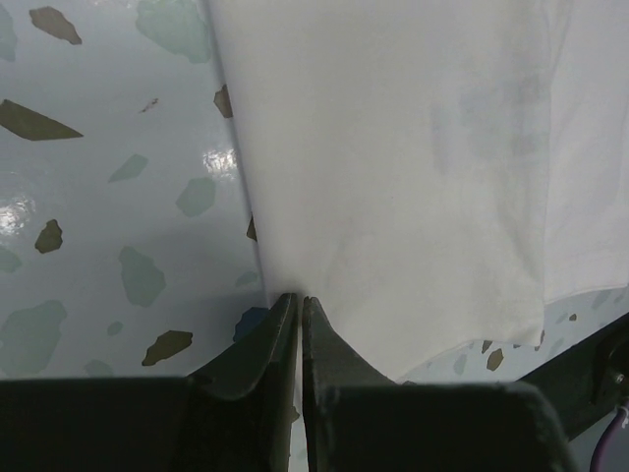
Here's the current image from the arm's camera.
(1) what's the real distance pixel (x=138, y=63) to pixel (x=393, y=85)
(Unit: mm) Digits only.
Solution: 83
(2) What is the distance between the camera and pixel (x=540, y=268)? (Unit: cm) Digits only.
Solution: 21.4
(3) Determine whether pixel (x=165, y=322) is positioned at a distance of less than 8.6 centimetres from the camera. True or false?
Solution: False
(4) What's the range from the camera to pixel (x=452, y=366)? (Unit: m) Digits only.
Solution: 0.226
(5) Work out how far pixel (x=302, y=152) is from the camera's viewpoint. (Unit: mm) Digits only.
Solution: 131
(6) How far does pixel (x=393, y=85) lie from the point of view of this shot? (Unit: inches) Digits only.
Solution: 5.4
